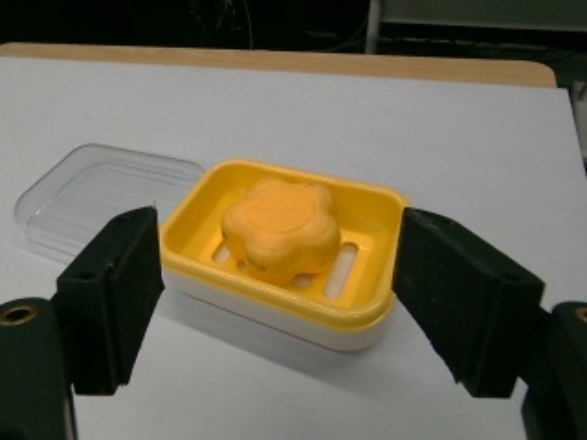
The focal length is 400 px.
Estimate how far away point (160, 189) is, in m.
0.310
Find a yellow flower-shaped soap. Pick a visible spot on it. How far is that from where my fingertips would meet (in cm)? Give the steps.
Where the fingertips would meet: pixel (274, 250), depth ≈ 11.2 cm
Yellow flower-shaped soap: pixel (279, 226), depth ≈ 20.2 cm
Forward = object depth − fingertip depth = 20.2 − 11.2 = 9.0 cm
Right of the fingertips ≈ 1.0 cm
Down from the fingertips ≈ -0.6 cm
Distance = √(forward² + right² + down²) = √(9.0² + 1.0² + (-0.6)²) = 9.1 cm
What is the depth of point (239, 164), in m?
0.260
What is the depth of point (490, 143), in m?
0.295
